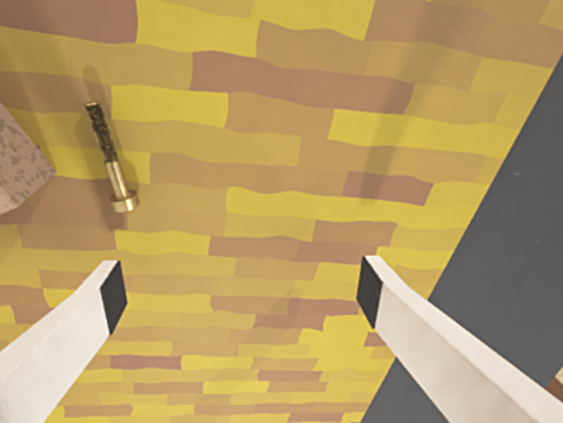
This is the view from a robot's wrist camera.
[request] Are the camera and the point at (311, 308) separated by more than 40 centimeters?
[reply] nope
[request] What's the z-distance of the bolt at (111, 161) from the camera?
[reply] 11.9 centimeters
[request] How much more distant from the viewpoint is the point at (243, 315) than the point at (73, 342)?
[reply] 8.6 centimeters
[request] Find out if the point at (530, 5) is farther than 6 centimeters from the camera
[reply] yep
[request] What's the camera's distance to the point at (222, 234)?
[reply] 15.5 centimeters
